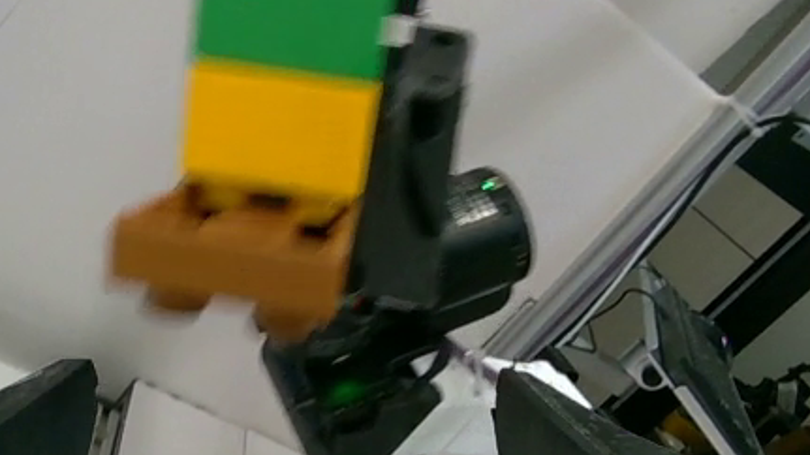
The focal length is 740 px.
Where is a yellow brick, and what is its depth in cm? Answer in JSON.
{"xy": [271, 130], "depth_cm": 12.2}
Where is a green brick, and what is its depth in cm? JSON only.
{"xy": [288, 4], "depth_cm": 11.9}
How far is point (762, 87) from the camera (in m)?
0.608
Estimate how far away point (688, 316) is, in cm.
83.4
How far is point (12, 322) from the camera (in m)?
0.710
